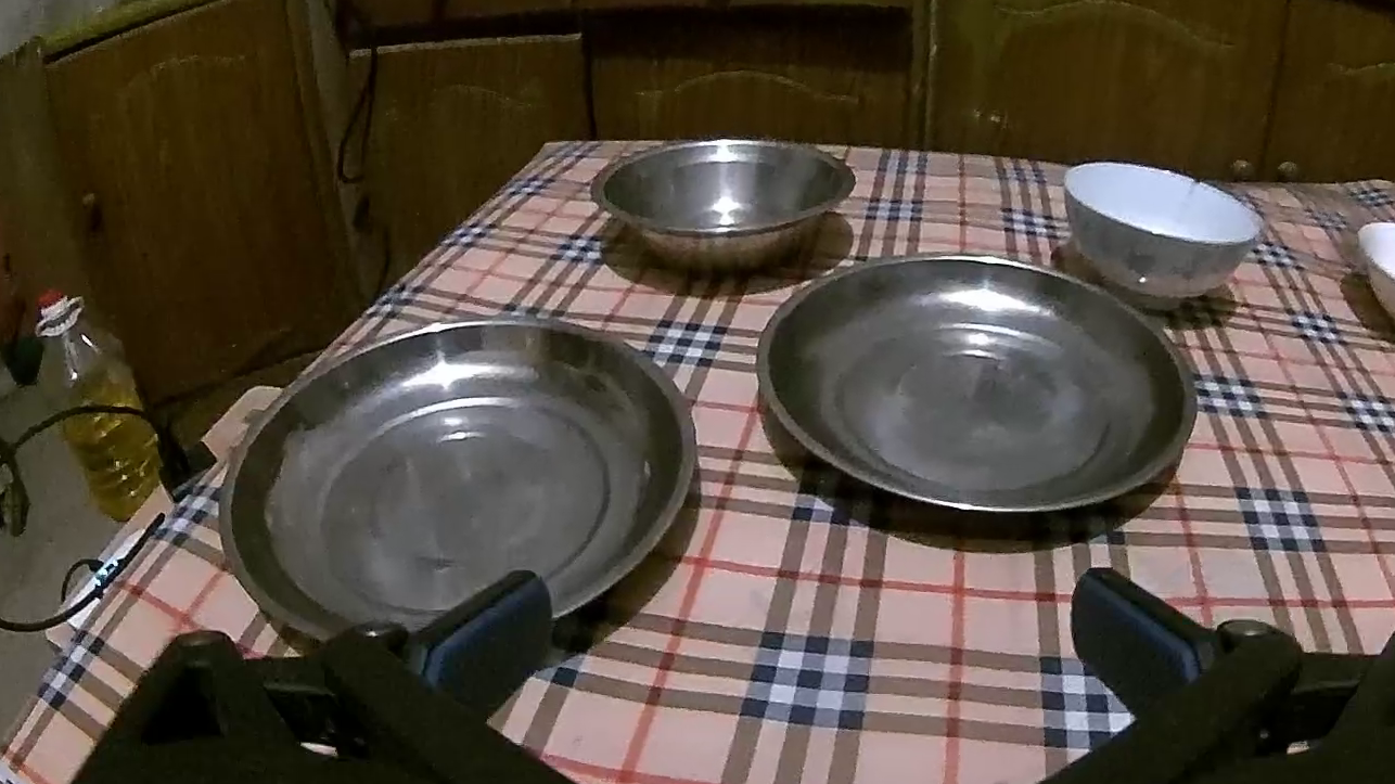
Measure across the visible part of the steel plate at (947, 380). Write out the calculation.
Physical span ≈ 20.4 cm
Opposite edges: (757, 370), (1195, 397)
Apparent span = √((1195 − 757)² + (397 − 370)²) = 439 px
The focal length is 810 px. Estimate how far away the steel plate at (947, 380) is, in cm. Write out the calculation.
Depth = focal length × physical span / apparent span = 810 × 20.4 / 439 = 37.6 cm
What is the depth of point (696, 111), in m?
0.85
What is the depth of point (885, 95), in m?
0.80
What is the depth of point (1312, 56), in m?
0.67
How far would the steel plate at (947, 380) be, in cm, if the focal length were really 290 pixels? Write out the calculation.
Depth = focal length × physical span / apparent span = 290 × 20.4 / 439 = 13.5 cm
